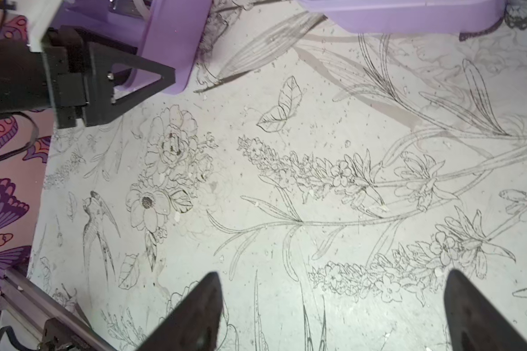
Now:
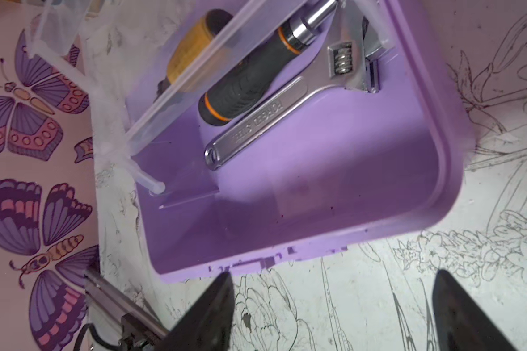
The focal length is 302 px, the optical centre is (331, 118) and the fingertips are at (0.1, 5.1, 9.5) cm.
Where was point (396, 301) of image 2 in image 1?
[305, 311]
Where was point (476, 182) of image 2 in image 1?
[364, 233]
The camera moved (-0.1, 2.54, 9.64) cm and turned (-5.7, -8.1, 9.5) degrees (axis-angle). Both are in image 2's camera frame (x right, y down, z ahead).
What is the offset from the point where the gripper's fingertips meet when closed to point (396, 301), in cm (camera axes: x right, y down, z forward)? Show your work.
Match in image 1: (305, 311)
Lens distortion: small, but non-square pixels can throw off triangulation
Estimated depth ~ 19.8 cm
Right of the camera ~ 4.3 cm
Down from the camera ~ 11.2 cm
From the fingertips = (right, down, depth) - fingertips = (4.3, 11.2, 19.8) - (0.1, 5.1, 9.5) = (4.2, 6.1, 10.3) cm
Would closing now pinch that exact spot? no
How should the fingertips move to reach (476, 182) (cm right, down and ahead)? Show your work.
Match in image 1: (364, 233)
Lens distortion: small
Corrected for the turn = (364, 233) rotated by (5.7, 8.1, -9.5) degrees = (423, 192)
Parallax in x = 423 - 476 = -53 px
Pixels from centre = 423 - 331 = 92 px
Depth = (focal length * move right - pixels from centre * move ahead) / parallax = (302 * (-0.1) - 92 * 9.64) / (-53) = (-30.2 - 886.88) / (-53) = -917.08 / (-53) = 17.3 cm
Right of the camera ~ 8.3 cm
Down from the camera ~ 3.4 cm
From the fingertips = (right, down, depth) - fingertips = (8.3, 3.4, 17.3) - (0.1, 5.1, 9.5) = (8.2, -1.7, 7.8) cm
Would closing now pinch that exact spot? no
